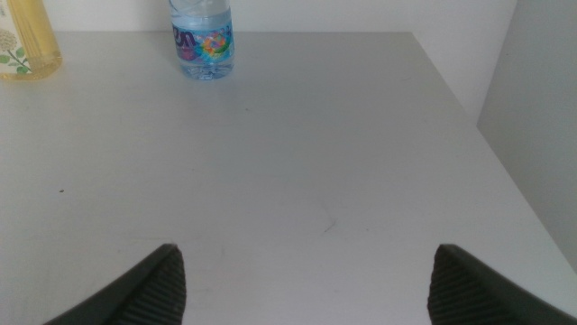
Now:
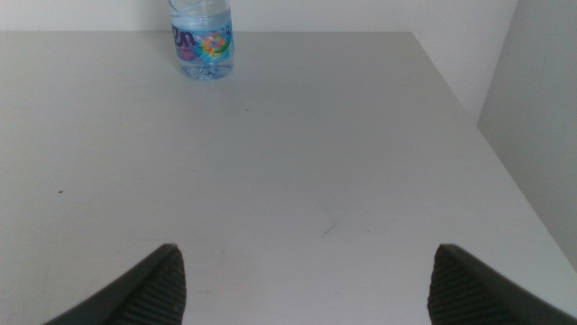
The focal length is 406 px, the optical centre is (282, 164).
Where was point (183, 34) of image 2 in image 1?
[183, 34]
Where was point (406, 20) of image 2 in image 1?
[406, 20]
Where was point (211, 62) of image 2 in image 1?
[211, 62]
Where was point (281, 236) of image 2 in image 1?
[281, 236]
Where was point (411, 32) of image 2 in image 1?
[411, 33]
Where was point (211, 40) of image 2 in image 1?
[211, 40]
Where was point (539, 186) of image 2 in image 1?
[539, 186]
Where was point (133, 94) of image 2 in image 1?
[134, 94]
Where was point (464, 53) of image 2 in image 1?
[464, 54]
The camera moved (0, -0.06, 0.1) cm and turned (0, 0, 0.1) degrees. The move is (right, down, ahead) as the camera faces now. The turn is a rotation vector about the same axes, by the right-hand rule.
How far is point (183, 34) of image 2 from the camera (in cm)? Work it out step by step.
In image 1: (183, 34)
Lens distortion: small
Without the rotation = (183, 34) rotated by (0, 0, -0.1) degrees = (183, 34)
Shift in x = 183 - 183 = 0 px, too small to triangulate
Estimated depth ≈ 44.6 cm
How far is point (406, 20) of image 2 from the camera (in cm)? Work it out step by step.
In image 1: (406, 20)
Lens distortion: small
Without the rotation = (406, 20) rotated by (0, 0, -0.1) degrees = (406, 20)
Shift in x = 406 - 406 = 0 px, too small to triangulate
Estimated depth ≈ 59.6 cm
